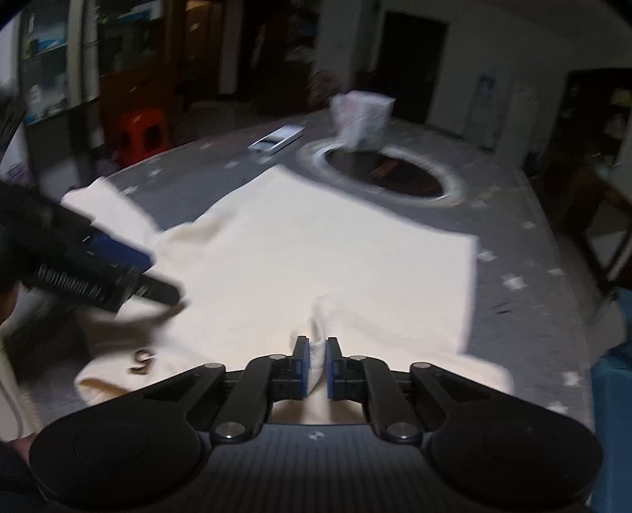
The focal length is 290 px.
- how far between point (441, 414) and point (463, 248)
Use cm. Answer in JSON.
- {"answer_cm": 29.1}
- What's the depth to point (463, 248)? Use cm. Answer in JSON.
- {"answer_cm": 30.8}
- Camera-wise, point (401, 223) or point (344, 447), which is closer? Answer in JSON.
- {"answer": "point (344, 447)"}
- How far away from the viewer does point (189, 95) sit? Use cm. Answer in JSON.
- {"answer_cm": 343.1}
- What is the direct line distance between point (401, 223) and point (189, 95)? Use cm. Answer in JSON.
- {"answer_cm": 447.1}
- What's the distance from my viewpoint to point (352, 103)? Use cm. Answer in JSON.
- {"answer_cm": 50.8}
